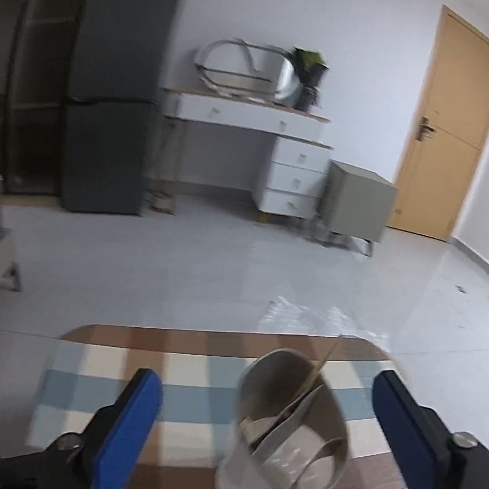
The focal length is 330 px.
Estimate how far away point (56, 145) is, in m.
1.383
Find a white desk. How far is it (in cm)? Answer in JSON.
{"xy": [266, 127], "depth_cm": 158.4}
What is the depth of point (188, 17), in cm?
145.0
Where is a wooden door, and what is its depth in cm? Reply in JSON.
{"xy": [446, 132], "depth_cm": 224.0}
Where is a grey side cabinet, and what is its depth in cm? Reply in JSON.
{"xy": [358, 201], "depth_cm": 172.6}
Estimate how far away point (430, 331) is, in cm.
138.2
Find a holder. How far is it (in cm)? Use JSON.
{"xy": [287, 454], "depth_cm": 29.2}
